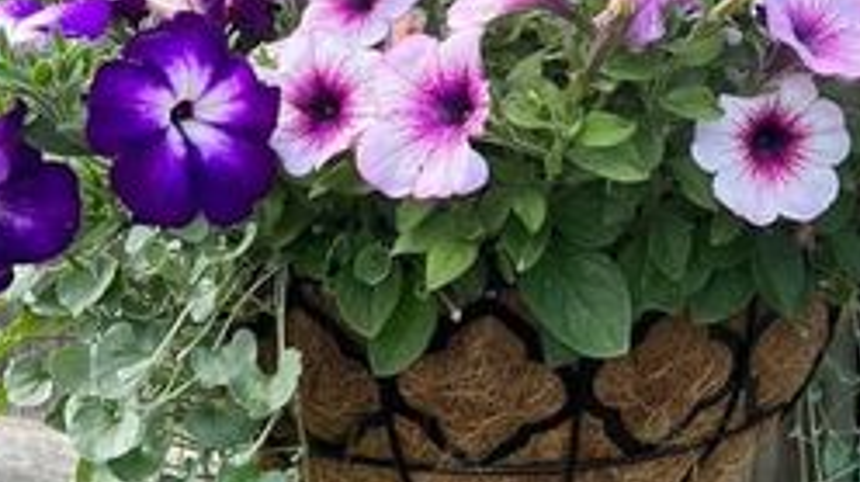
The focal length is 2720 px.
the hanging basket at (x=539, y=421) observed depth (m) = 1.31
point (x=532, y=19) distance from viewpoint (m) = 1.28
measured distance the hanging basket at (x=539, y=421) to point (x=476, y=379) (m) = 0.04
